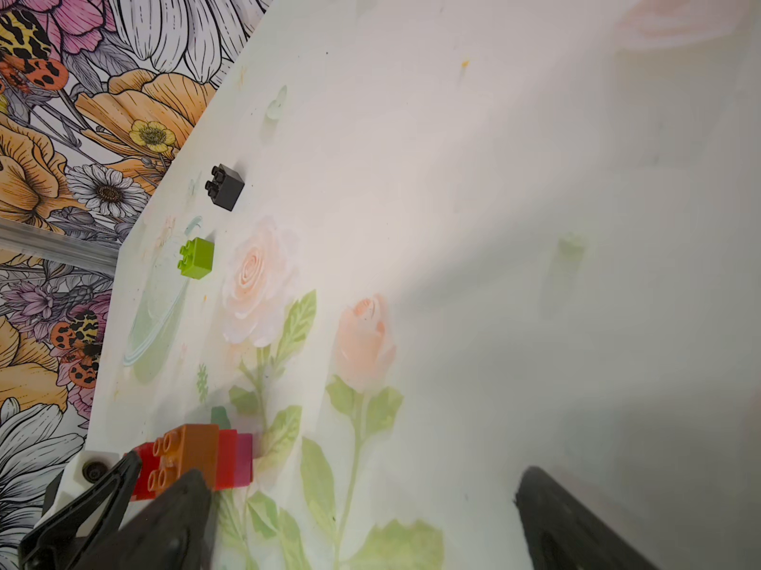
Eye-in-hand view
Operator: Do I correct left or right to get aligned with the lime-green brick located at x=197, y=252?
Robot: Left.
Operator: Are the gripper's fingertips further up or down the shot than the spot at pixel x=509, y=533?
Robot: Up.
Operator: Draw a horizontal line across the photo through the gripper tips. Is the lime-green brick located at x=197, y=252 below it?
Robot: No.
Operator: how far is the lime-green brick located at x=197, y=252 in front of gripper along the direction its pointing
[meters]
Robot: 0.256 meters.
